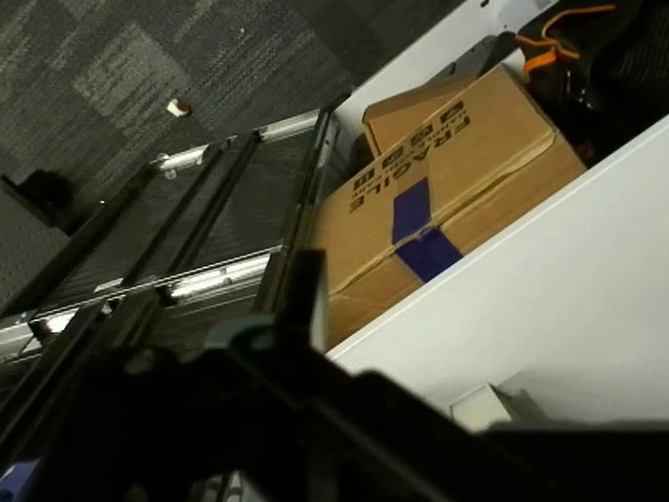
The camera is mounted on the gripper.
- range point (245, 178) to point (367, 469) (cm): 110
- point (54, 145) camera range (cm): 163
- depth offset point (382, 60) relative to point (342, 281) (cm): 78
